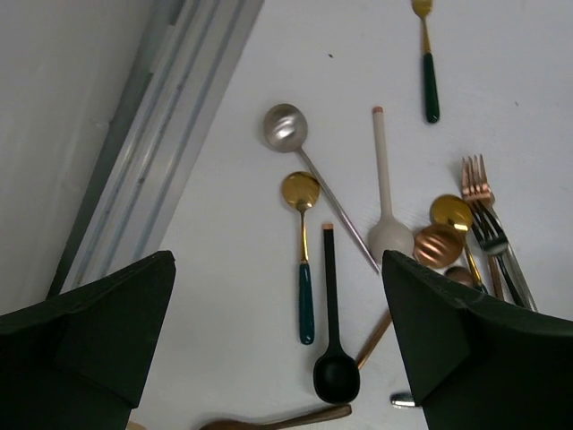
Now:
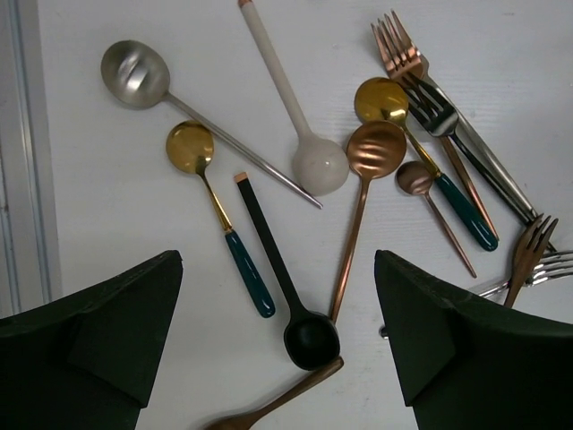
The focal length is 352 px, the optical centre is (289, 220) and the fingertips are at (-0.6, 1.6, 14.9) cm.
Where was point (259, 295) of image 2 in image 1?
[306, 324]
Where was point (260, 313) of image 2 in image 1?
[300, 339]
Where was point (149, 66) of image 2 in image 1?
[297, 127]
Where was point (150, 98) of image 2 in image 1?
[287, 147]
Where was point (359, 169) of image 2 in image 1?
[418, 255]
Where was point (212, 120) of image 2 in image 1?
[324, 178]
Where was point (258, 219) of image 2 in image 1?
[329, 262]
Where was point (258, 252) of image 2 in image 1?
[318, 289]
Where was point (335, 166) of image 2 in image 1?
[402, 245]
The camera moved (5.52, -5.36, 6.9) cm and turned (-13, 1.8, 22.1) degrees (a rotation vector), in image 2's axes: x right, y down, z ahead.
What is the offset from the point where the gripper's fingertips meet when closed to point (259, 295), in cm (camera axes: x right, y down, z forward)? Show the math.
Same point in image 1: (306, 324)
Lens distortion: small
Without the rotation = (306, 324) rotated by (13, -1.8, -22.1) degrees = (316, 232)
Disparity in y = 232 - 295 = -63 px
Pixels from centre = 232 - 220 = 12 px
Depth = (focal length * move down - pixels from centre * move ahead) / disparity = (352 * (-5.36) - 12 * 6.9) / (-63) = (-1886.72 - 82.8) / (-63) = -1969.52 / (-63) = 31.3 cm
Right of the camera = (x - centre x) * depth / focal length = (259 - 289) * 31.3 / 352 = -2.7 cm
Down from the camera = (y - centre y) * depth / focal length = (295 - 220) * 31.3 / 352 = 6.7 cm
Offset = (right, down, depth) - fingertips = (-2.7, 6.7, 31.3) - (-0.6, 1.6, 14.9) = (-2.1, 5.1, 16.4) cm
Between the fingers? no
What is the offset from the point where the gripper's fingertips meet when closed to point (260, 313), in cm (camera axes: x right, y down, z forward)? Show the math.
Same point in image 1: (300, 339)
Lens distortion: small
Without the rotation = (300, 339) rotated by (13, -1.8, -22.1) degrees = (316, 247)
Disparity in y = 247 - 313 = -66 px
Pixels from centre = 247 - 220 = 27 px
Depth = (focal length * move down - pixels from centre * move ahead) / disparity = (352 * (-5.36) - 27 * 6.9) / (-66) = (-1886.72 - 186.3) / (-66) = -2073.02 / (-66) = 31.4 cm
Right of the camera = (x - centre x) * depth / focal length = (260 - 289) * 31.4 / 352 = -2.6 cm
Down from the camera = (y - centre y) * depth / focal length = (313 - 220) * 31.4 / 352 = 8.3 cm
Offset = (right, down, depth) - fingertips = (-2.6, 8.3, 31.4) - (-0.6, 1.6, 14.9) = (-2.0, 6.7, 16.5) cm
Between the fingers? no
